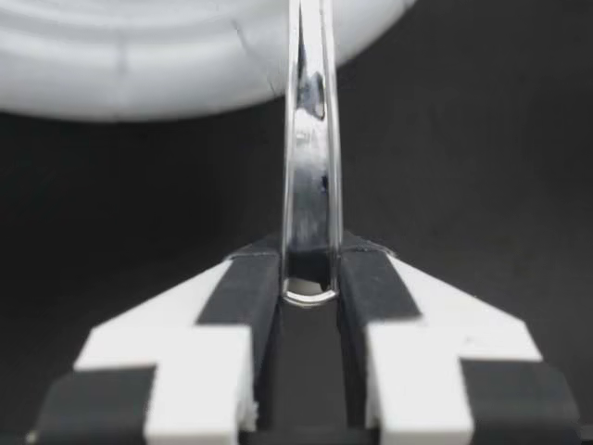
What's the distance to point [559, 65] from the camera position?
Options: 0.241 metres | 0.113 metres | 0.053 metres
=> 0.241 metres
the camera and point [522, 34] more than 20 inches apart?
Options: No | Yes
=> No
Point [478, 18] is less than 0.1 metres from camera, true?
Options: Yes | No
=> No
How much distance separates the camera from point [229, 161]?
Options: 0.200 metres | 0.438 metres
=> 0.200 metres
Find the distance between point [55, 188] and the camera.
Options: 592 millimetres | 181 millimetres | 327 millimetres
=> 181 millimetres
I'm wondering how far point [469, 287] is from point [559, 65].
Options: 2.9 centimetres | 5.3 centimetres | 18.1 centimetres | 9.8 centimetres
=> 9.8 centimetres
